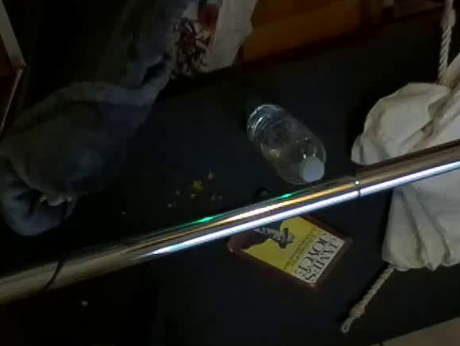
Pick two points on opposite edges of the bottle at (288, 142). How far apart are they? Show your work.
Physical span ~ 6.2 cm
Edges: (269, 162), (305, 126)
Apparent span = sqrt((305 - 269)**2 + (162 - 126)**2) = 51 px
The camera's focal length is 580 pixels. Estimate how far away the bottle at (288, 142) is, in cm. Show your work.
Depth = focal length * physical span / apparent span = 580 * 6.2 / 51 = 70.5 cm
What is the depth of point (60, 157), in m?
0.456
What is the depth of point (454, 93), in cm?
81.9
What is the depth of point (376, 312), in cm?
103.0
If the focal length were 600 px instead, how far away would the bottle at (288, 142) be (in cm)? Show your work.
Depth = focal length * physical span / apparent span = 600 * 6.2 / 51 = 72.9 cm
